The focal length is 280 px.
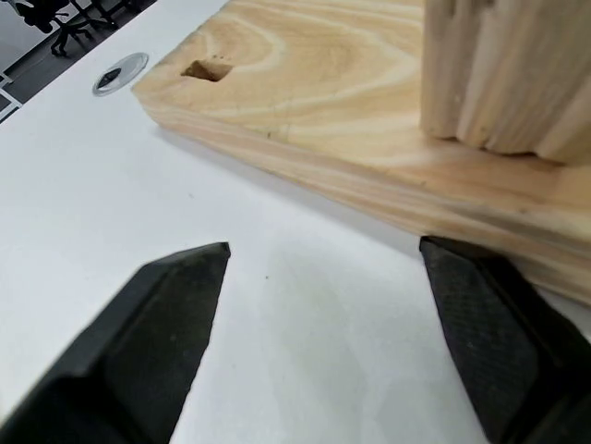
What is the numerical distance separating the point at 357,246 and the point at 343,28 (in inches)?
4.14

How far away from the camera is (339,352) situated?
10.0 centimetres

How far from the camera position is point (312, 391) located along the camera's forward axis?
97mm

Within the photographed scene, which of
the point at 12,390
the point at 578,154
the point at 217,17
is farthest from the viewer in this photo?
the point at 217,17

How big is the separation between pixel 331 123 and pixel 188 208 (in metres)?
0.097

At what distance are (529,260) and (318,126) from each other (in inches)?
3.12

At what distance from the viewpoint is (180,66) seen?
17.6 cm

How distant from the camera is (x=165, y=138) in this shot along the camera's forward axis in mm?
203

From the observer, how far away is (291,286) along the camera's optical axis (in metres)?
0.117

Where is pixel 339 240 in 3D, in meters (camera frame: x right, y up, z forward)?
(0.015, -0.002, 0.120)

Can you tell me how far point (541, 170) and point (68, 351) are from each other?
4.45 inches

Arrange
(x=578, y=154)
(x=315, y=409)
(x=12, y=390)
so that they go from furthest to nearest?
(x=12, y=390)
(x=315, y=409)
(x=578, y=154)

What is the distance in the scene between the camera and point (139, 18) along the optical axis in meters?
0.348

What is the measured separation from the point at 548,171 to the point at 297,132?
79 mm

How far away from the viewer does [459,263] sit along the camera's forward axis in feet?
0.227

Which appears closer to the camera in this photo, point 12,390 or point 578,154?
point 578,154

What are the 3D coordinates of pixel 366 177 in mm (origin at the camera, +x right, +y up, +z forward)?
(21, 20, 96)

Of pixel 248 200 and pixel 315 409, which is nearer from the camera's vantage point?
pixel 315 409

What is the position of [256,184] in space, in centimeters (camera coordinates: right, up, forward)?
(-2.7, 2.8, 15.1)

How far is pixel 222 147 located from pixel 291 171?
0.057 meters

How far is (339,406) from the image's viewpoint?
0.092 meters

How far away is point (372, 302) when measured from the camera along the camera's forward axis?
0.105m
